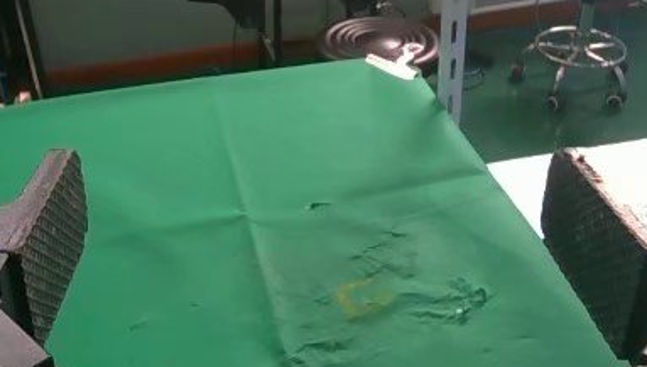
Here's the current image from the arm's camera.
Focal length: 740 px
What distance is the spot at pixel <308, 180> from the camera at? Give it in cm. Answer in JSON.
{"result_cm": 70.7}
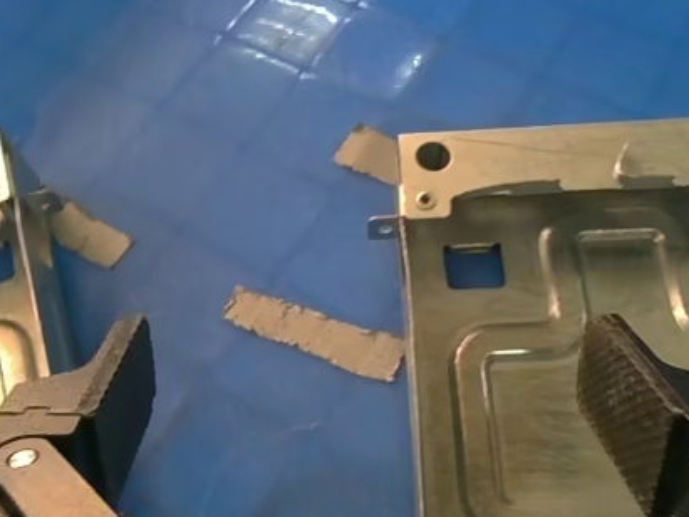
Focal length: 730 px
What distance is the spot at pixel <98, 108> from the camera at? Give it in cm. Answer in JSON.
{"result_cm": 30.4}
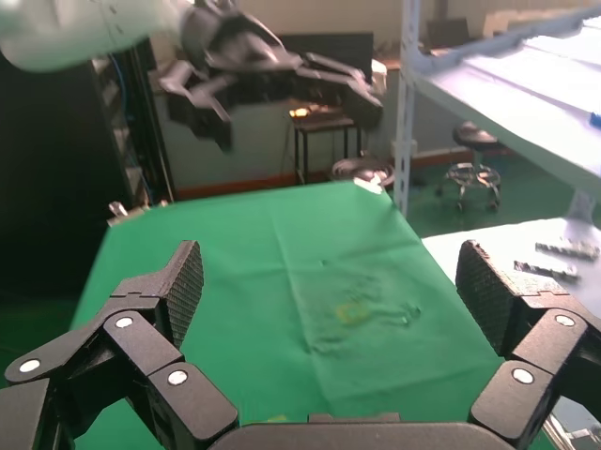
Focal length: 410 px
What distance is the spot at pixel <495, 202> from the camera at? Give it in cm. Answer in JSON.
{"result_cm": 229.7}
